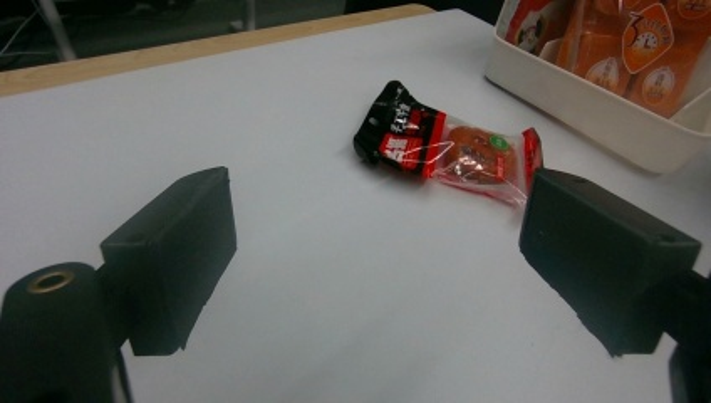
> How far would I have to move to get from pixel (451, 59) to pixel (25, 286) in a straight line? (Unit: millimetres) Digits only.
471
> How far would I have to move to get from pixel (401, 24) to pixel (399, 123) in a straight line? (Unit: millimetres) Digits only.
259
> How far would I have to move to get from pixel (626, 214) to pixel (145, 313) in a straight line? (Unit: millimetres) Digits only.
97
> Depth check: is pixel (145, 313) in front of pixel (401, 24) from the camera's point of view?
Yep
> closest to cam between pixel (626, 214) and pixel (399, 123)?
pixel (626, 214)
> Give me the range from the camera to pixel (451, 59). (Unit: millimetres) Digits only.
454
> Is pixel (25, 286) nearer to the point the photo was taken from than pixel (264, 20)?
Yep
